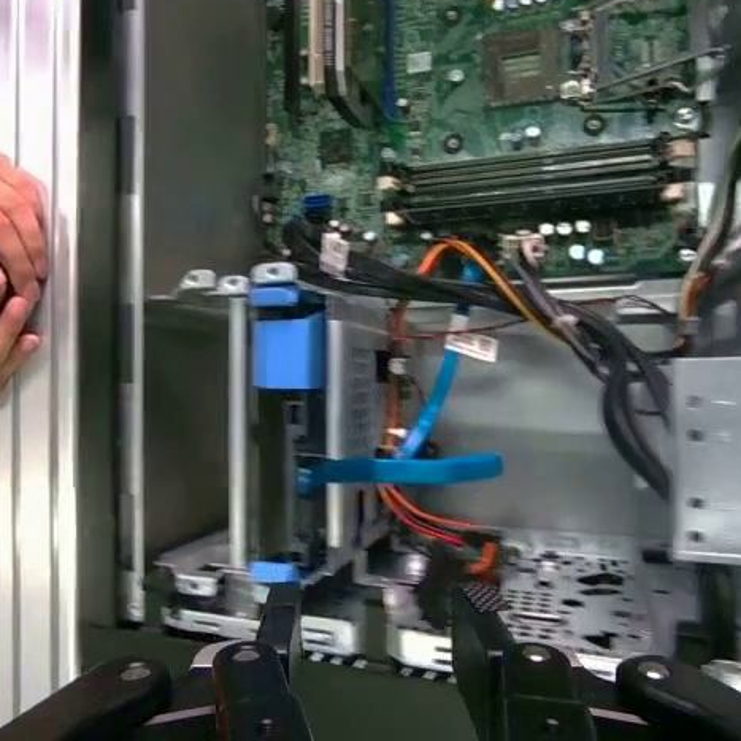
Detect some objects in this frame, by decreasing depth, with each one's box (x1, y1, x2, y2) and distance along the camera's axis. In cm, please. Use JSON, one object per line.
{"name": "black memory slot", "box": [411, 159, 663, 198], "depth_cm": 34.1}
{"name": "black memory slot", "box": [406, 140, 662, 182], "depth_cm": 31.6}
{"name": "black memory slot", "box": [401, 175, 665, 225], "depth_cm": 30.7}
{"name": "orange cable", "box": [379, 241, 481, 530], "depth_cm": 28.8}

